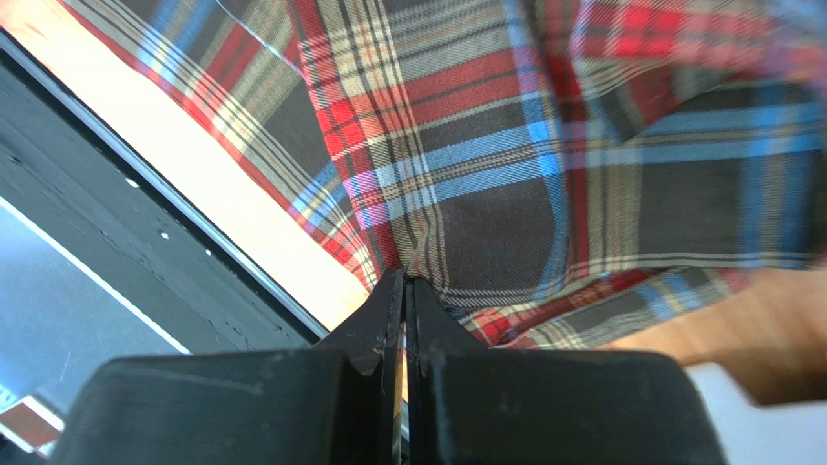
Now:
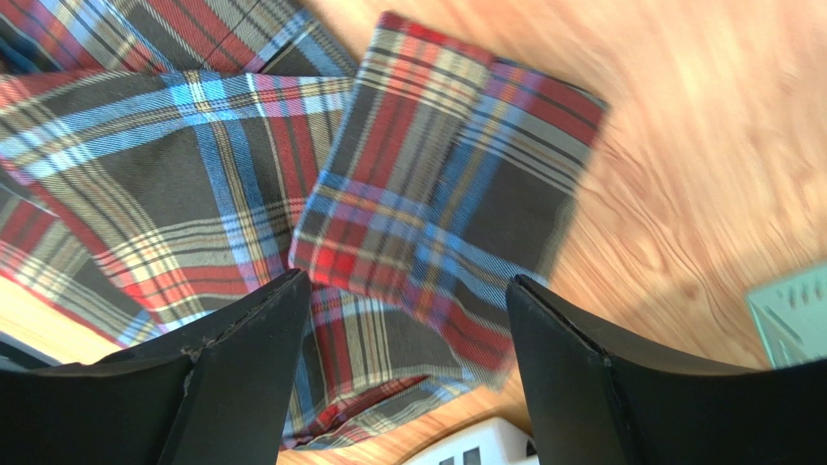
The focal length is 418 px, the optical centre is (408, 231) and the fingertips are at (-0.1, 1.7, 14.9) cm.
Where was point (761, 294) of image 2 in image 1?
out of view
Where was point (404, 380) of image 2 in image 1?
[633, 276]
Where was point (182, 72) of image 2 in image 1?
out of view
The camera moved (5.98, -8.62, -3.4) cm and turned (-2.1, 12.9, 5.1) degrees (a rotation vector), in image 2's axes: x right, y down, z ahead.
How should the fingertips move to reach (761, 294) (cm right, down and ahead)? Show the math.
In image 1: out of view, so can't triangulate
Depth by eye ≈ 24.5 cm
Right of the camera ≈ 21.0 cm
Down from the camera ≈ 3.8 cm
Offset = (right, down, depth) - fingertips = (21.0, 3.8, 24.5) - (-0.1, 1.7, 14.9) = (21.1, 2.1, 9.6) cm
Between the fingers? no
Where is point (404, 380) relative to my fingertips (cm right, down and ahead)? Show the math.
In image 1: (633, 276)
Lens distortion: small
With the camera's turn undone = (633, 276) rotated by (2.1, -12.9, -5.1) degrees = (525, 243)
Parallax in y = 243 - 380 = -137 px
Pixels from centre = 243 - 231 = 12 px
Depth = (focal length * move down - pixels from centre * move ahead) / parallax = (418 * (-8.62) - 12 * (-3.4)) / (-137) = (-3603.16 - (-40.8)) / (-137) = -3562.36 / (-137) = 26.0 cm
Right of the camera = (x - centre x) * depth / focal length = (404 - 408) * 26.0 / 418 = -0.2 cm
Down from the camera = (y - centre y) * depth / focal length = (380 - 231) * 26.0 / 418 = 9.3 cm
Offset = (right, down, depth) - fingertips = (-0.2, 9.3, 26.0) - (-0.1, 1.7, 14.9) = (-0.1, 7.6, 11.1) cm
Between the fingers? no
